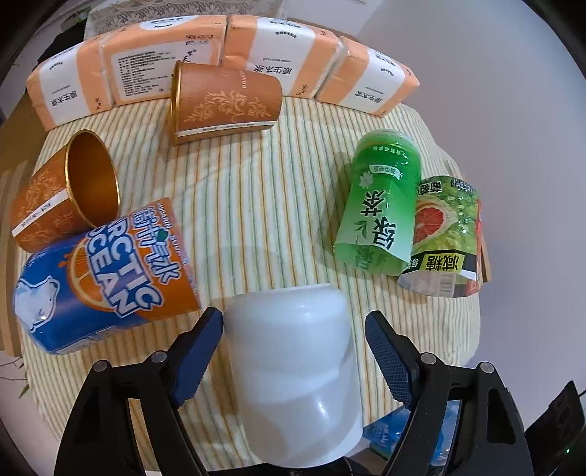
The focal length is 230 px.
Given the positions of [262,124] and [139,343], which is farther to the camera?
[262,124]

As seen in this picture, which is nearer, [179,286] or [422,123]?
[179,286]

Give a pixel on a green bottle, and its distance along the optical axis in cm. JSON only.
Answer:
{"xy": [381, 204], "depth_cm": 14.7}

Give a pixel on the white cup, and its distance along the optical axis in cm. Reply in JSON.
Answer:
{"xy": [296, 370], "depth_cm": 9.0}

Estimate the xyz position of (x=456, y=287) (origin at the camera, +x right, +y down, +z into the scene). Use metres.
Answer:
(0.145, 0.034, 0.161)

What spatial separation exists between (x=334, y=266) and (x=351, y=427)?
4.97 inches

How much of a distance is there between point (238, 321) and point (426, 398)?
0.285 ft

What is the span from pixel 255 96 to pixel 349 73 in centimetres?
12.3

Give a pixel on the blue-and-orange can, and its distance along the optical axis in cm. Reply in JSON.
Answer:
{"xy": [106, 278], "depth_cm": 7.6}

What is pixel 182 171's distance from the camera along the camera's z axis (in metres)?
0.160

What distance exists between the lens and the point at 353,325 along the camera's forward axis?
0.182 metres

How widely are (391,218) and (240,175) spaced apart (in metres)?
0.123

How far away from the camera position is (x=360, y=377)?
173mm

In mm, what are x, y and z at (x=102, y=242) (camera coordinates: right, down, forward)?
(-92, -3, 79)

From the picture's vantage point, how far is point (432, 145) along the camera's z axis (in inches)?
12.04

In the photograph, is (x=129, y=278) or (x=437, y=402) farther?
(x=129, y=278)

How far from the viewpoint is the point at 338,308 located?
0.351 ft

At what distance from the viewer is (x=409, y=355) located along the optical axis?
0.076 meters

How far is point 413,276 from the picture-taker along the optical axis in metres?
0.172

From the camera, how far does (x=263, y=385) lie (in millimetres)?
92
